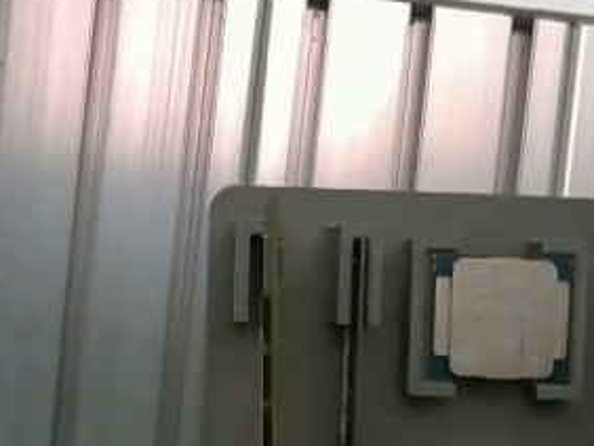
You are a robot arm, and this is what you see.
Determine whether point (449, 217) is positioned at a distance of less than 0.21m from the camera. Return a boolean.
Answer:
false
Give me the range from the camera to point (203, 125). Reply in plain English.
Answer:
Point (203, 125) sits about 0.321m away.
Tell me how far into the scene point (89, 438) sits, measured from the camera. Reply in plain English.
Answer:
0.304m from the camera.
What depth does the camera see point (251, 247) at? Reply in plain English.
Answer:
It's about 0.295m away.
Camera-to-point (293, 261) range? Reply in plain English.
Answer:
About 0.308m.
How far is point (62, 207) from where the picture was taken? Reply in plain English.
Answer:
It's about 0.310m away.
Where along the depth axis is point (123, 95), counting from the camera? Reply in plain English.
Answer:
I'd say 0.316m.
